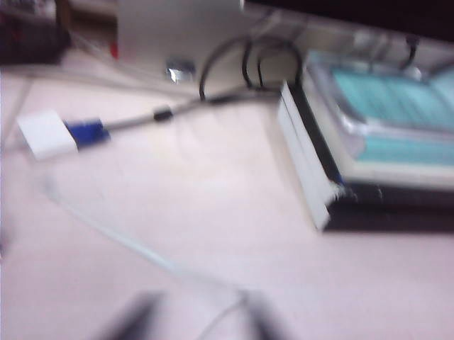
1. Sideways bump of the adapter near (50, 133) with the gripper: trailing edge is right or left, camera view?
right
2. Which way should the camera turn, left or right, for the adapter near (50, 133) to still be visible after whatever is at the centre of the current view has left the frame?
left
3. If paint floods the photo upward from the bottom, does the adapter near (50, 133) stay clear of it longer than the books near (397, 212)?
yes
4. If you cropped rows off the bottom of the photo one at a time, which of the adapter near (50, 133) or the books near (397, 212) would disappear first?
the books
